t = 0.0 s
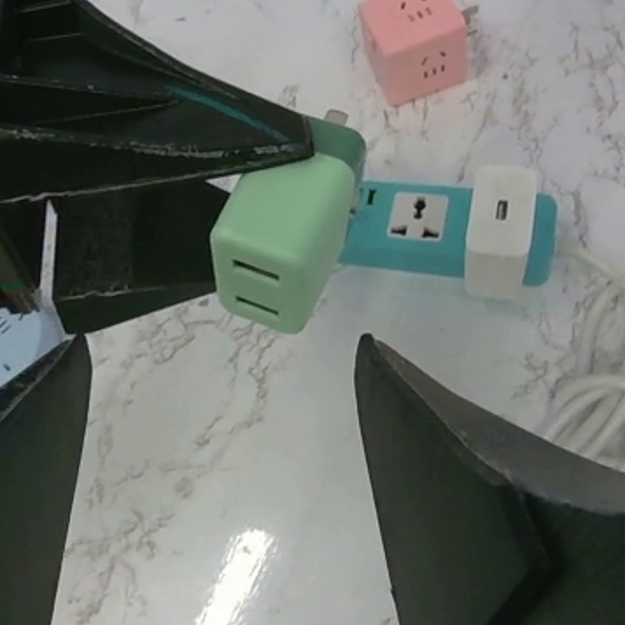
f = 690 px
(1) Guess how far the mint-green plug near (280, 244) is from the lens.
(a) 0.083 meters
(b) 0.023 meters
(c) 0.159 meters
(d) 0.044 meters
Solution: (c)
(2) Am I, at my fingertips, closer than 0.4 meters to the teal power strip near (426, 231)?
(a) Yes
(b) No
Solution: (a)
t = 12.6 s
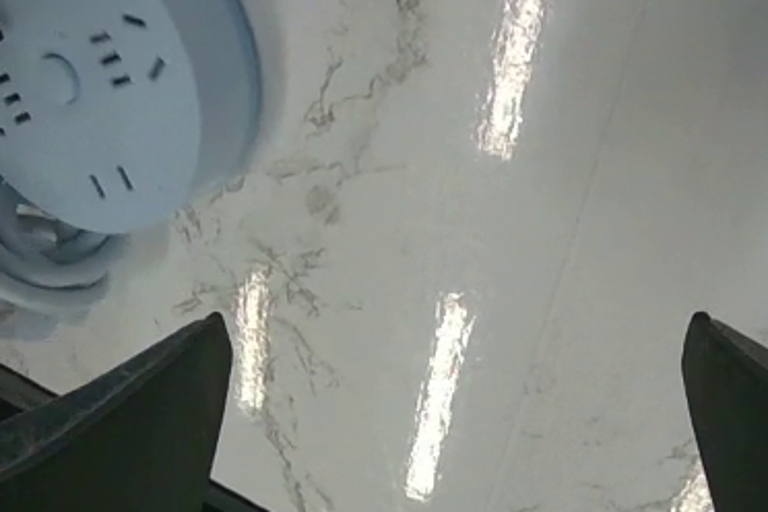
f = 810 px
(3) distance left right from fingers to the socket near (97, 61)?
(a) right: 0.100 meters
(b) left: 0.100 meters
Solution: (b)
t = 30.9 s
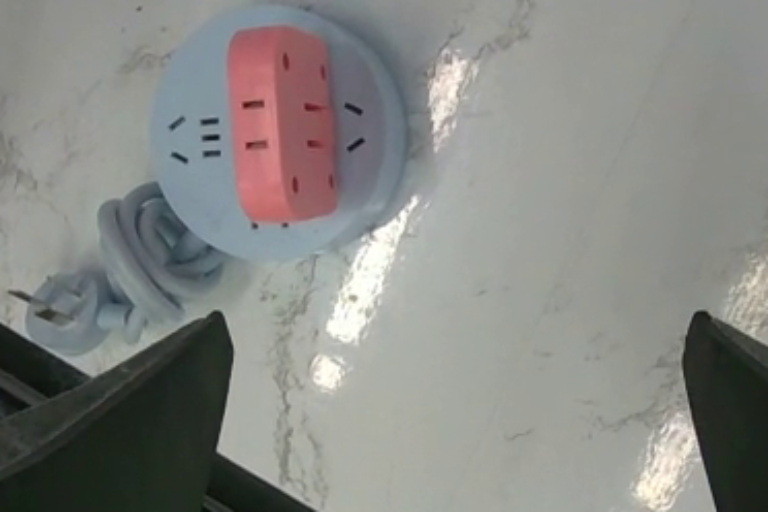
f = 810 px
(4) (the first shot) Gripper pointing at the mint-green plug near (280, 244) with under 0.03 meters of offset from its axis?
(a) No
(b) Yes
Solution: (b)
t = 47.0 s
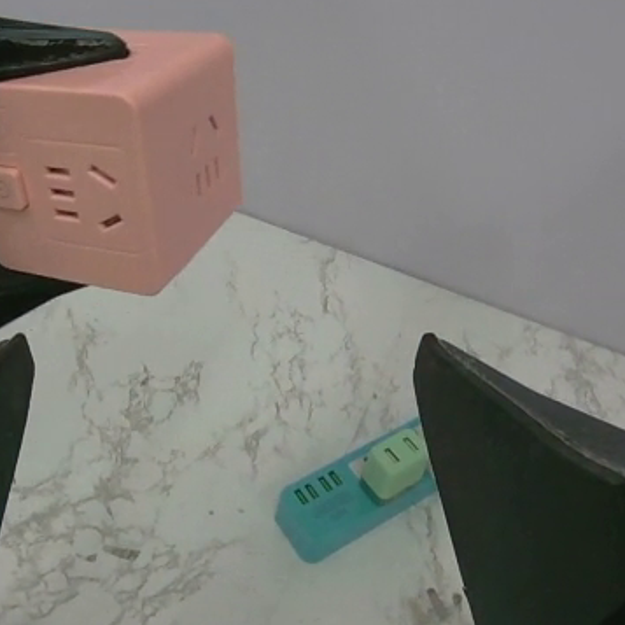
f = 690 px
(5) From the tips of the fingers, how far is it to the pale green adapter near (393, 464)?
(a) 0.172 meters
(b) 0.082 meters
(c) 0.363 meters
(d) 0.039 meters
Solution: (c)
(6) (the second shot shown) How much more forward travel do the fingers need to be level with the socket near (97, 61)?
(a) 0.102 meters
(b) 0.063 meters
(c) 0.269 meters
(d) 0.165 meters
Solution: (a)
